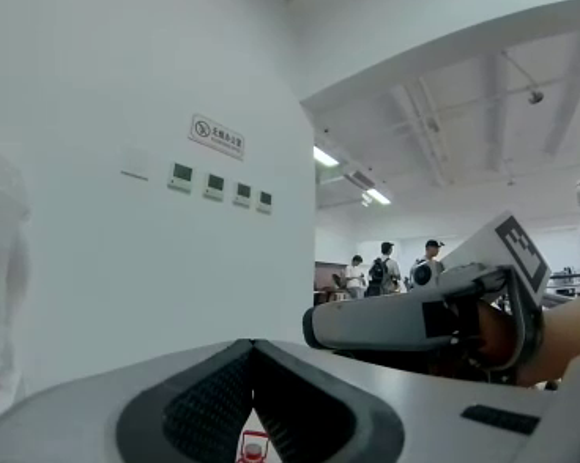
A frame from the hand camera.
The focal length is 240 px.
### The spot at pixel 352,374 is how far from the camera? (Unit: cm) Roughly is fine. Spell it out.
Eight centimetres.

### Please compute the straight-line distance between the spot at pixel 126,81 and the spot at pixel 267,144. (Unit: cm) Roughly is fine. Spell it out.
Sixty-three centimetres.

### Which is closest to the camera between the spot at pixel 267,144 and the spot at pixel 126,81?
The spot at pixel 126,81.

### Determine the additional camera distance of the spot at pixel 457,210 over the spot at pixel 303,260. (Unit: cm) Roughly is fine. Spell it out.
Three hundred eighty-five centimetres.

